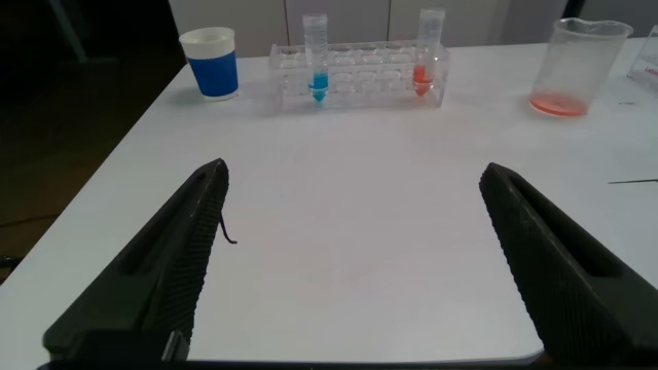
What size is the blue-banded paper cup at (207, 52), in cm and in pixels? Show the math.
Physical span ≈ 10.7 cm
Edges: (206, 27), (211, 100)
Span in the image = √((211 - 206)² + (100 - 27)²) = 73 px
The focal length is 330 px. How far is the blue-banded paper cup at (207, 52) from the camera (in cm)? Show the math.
Depth = focal length × physical span / span in the image = 330 × 10.7 / 73 = 48.4 cm
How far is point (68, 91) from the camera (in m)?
2.47
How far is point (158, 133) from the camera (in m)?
0.45
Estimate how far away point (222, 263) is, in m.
0.28
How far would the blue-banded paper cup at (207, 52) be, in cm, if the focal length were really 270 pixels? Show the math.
Depth = focal length × physical span / span in the image = 270 × 10.7 / 73 = 39.6 cm
